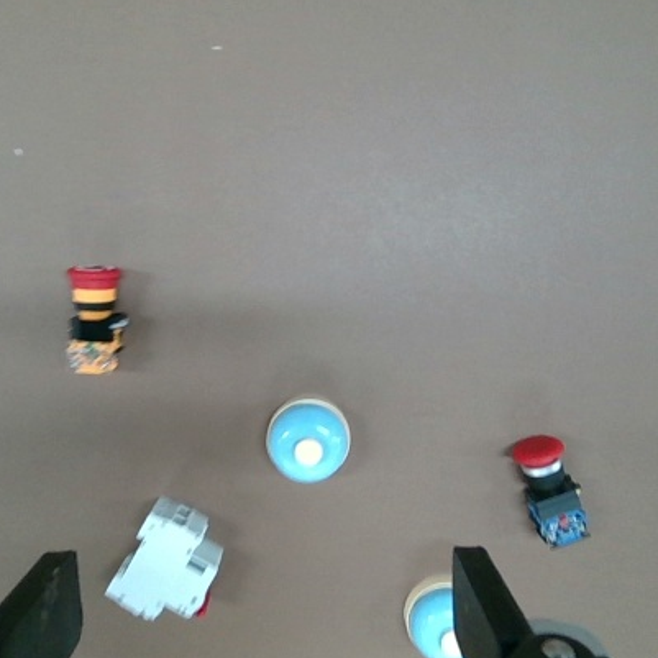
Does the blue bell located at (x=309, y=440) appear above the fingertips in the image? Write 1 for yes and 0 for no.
1

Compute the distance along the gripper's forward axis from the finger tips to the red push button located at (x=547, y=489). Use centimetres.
about 29.8 cm

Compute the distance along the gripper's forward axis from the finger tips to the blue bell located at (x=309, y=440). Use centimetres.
about 29.0 cm

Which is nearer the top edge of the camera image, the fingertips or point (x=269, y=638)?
the fingertips

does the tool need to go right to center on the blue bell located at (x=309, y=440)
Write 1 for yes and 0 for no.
1

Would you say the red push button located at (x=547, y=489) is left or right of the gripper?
right

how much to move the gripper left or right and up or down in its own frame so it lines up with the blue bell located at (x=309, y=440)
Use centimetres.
right by 1.5 cm; down by 5.5 cm

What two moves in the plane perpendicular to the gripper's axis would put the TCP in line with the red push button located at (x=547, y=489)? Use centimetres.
right by 19.3 cm; down by 9.6 cm

